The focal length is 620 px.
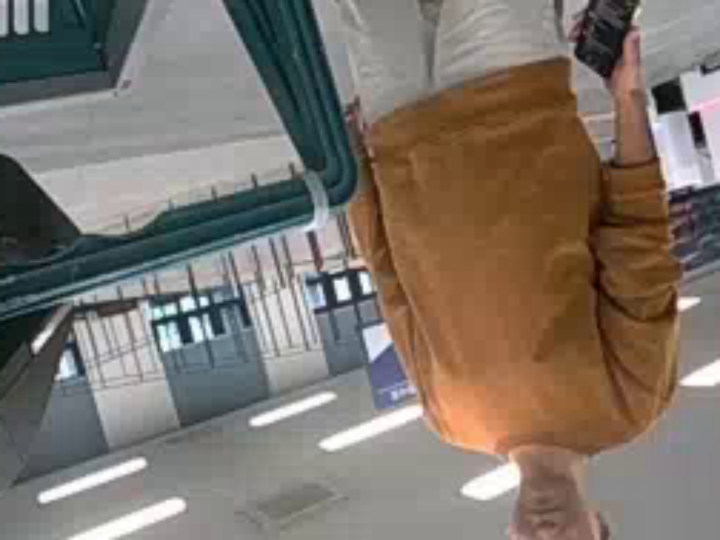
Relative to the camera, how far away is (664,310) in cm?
99.4

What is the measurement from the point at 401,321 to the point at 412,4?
545mm

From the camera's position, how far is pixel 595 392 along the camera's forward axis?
39.43 inches

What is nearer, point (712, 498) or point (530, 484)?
point (530, 484)

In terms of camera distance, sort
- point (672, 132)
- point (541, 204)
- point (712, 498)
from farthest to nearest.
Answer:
point (672, 132), point (712, 498), point (541, 204)

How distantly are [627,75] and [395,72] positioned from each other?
365 mm

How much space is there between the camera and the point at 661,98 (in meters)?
6.069

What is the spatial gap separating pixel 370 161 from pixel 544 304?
0.382 m

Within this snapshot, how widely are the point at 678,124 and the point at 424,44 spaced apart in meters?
5.916

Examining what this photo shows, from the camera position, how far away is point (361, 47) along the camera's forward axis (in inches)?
43.71

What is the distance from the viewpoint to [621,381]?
1.003 m

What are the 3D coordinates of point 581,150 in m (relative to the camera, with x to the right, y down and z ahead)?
(0.347, -0.188, 0.996)

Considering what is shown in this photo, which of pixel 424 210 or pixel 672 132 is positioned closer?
pixel 424 210

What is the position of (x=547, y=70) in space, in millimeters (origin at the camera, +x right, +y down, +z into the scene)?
(294, -315, 1003)

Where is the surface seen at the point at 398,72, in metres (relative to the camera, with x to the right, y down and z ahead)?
(0.064, -0.335, 1.075)

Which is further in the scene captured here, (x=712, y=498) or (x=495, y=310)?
(x=712, y=498)

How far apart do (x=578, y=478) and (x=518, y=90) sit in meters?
0.652

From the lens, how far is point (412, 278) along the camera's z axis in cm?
106.5

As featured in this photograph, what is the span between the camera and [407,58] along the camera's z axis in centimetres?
106.9

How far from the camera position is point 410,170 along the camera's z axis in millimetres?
1030

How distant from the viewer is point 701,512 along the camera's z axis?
3.031m

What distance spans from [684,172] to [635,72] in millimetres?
5927

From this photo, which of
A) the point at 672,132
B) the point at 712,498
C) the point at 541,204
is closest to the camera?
the point at 541,204
